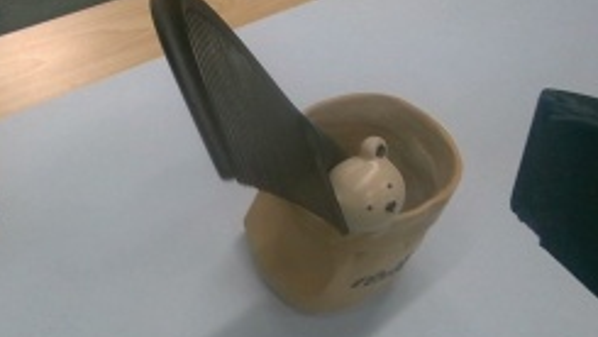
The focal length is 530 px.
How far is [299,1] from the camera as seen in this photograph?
1.486 ft

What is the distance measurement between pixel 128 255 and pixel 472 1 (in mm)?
356

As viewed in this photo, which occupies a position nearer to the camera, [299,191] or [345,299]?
[299,191]

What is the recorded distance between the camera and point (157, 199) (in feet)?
0.93

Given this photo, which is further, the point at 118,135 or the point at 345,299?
the point at 118,135

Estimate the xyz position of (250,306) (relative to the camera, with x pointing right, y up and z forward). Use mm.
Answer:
(-24, -66, 256)

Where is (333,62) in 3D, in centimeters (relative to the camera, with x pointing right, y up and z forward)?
(2.3, 7.5, 38.0)

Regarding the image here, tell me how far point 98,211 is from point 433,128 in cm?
17.0

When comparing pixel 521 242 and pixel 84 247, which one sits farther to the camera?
pixel 521 242

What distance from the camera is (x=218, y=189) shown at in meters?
0.29

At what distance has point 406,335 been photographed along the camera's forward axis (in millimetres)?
265

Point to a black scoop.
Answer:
[237,101]

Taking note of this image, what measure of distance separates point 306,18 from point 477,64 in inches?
5.08

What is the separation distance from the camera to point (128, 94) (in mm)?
324

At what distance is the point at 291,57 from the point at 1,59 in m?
0.21

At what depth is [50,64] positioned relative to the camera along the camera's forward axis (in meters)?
0.35

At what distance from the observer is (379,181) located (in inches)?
7.36

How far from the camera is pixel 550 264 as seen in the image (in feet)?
1.02
